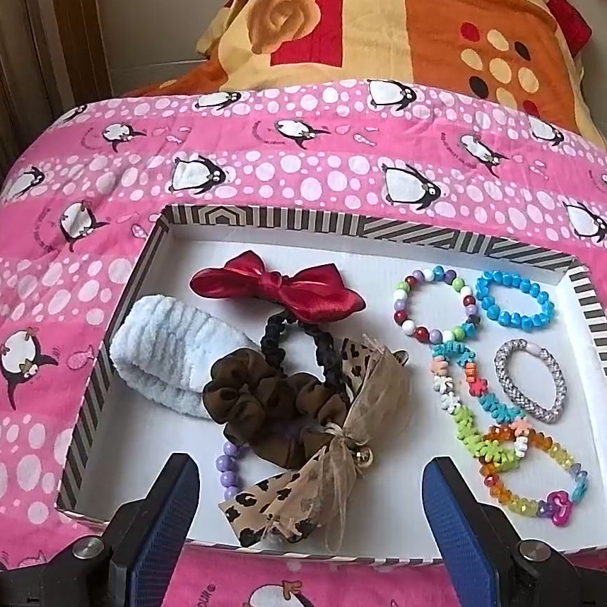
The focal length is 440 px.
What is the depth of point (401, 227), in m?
0.30
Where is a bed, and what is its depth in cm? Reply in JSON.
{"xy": [314, 181], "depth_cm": 36.2}
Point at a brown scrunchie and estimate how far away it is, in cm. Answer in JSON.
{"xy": [268, 405], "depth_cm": 21.3}
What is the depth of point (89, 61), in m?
0.56
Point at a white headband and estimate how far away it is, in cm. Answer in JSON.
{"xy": [167, 359], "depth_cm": 22.6}
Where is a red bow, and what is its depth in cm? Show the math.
Pixel: (275, 286)
Endpoints: (196, 273), (364, 301)
Size in pixels = sqrt((364 - 196)**2 + (301 - 273)**2) = 170 px
Actual size ~ 10.5 cm
Depth = focal length * actual size / size in pixels = 440 * 10.5 / 170 = 27.2 cm
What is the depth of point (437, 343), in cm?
28.3
